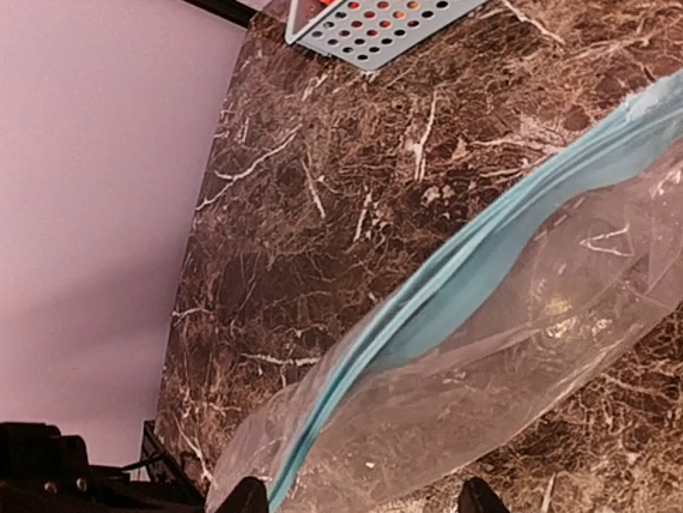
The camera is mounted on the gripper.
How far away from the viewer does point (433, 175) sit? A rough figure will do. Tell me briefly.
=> Roughly 32cm from the viewpoint.
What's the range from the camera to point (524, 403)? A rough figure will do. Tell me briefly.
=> It's roughly 22cm from the lens.
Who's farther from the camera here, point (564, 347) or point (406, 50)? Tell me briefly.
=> Point (406, 50) is further away.
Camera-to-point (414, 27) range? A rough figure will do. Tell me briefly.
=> It's 34cm away.
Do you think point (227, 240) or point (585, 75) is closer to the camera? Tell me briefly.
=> Pretty sure it's point (585, 75).
